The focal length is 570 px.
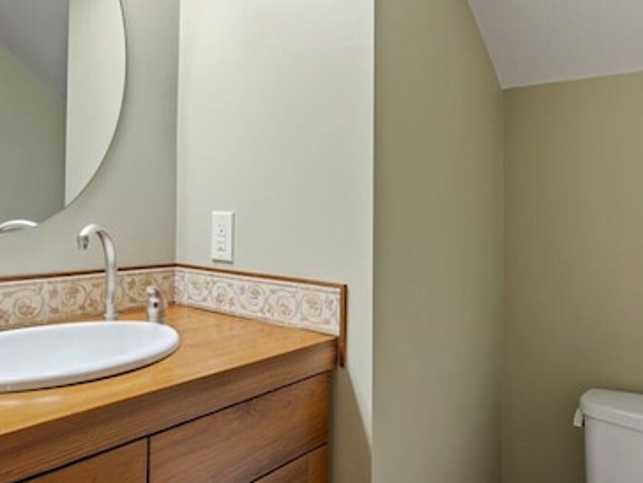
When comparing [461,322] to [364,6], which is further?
[461,322]

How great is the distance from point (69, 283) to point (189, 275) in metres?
0.31

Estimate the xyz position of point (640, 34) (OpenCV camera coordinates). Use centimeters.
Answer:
(80, -52, 139)

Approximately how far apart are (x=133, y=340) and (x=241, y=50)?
0.72 m

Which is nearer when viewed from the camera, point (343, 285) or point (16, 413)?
point (16, 413)

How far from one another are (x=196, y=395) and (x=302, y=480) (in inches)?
14.5

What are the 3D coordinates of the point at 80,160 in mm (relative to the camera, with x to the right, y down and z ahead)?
(-580, -197, 1355)

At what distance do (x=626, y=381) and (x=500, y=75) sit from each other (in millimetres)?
908

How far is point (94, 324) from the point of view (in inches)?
48.3

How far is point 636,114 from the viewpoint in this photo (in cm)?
149

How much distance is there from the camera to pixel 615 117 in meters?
1.51

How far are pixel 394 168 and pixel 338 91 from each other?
20cm

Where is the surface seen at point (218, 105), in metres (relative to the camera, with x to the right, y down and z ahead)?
(-0.27, -0.35, 1.44)

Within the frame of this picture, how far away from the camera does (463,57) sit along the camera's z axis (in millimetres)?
1472

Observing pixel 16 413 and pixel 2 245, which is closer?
pixel 16 413

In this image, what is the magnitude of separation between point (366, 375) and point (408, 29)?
752 millimetres

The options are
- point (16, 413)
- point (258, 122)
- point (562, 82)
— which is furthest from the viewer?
point (562, 82)

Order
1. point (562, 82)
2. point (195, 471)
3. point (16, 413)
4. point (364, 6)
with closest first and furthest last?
point (16, 413)
point (195, 471)
point (364, 6)
point (562, 82)

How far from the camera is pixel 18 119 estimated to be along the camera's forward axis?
126 cm

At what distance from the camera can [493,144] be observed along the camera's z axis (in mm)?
1636

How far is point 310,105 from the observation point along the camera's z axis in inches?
48.7

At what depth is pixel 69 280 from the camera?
1326 mm

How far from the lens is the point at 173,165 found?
1.55m
